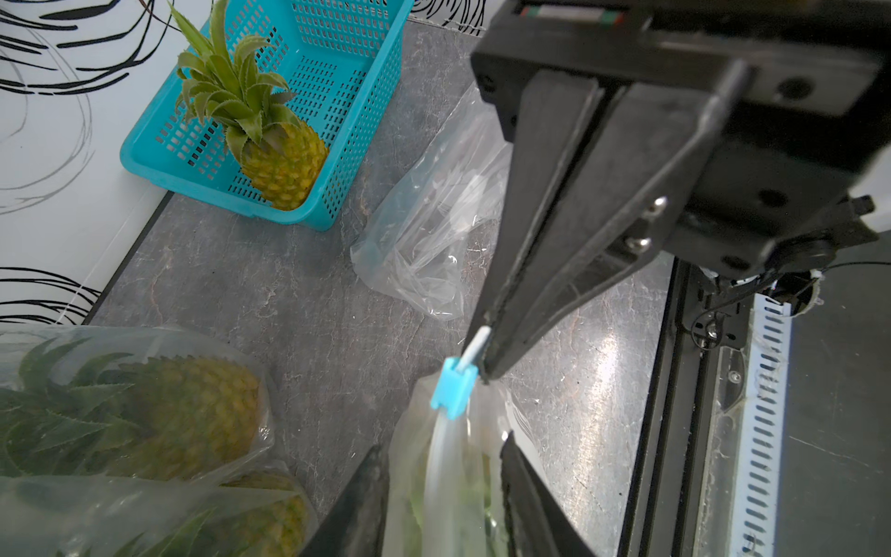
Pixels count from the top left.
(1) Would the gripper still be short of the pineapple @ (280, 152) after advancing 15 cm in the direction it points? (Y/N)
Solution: Y
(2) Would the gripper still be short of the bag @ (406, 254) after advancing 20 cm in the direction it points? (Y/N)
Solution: Y
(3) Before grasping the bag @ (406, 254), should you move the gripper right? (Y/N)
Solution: N
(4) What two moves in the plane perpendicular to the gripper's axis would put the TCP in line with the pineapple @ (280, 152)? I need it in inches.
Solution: left: 6.6 in, then up: 2.2 in
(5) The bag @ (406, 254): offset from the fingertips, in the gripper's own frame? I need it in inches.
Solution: left: 1.9 in, then down: 2.8 in, then forward: 13.0 in
